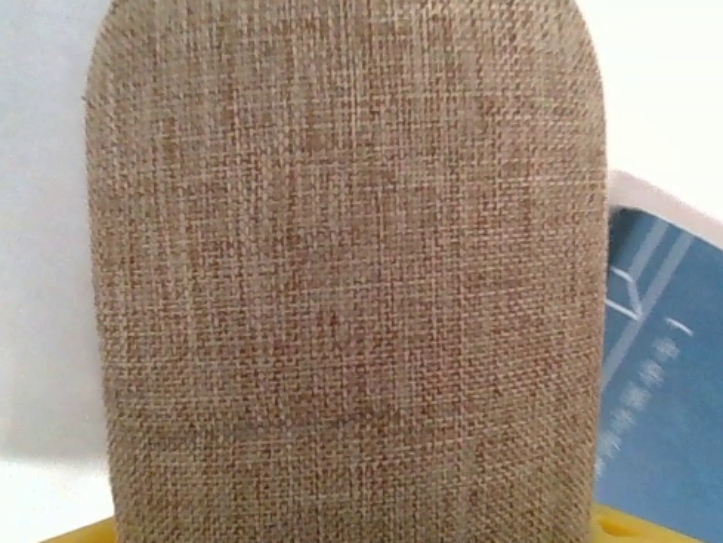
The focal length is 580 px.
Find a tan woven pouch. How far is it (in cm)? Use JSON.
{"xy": [349, 339], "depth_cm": 5.9}
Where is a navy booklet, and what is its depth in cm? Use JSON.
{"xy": [711, 398], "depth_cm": 11.2}
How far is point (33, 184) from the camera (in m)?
0.092
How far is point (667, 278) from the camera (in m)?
0.104
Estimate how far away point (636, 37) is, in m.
0.101
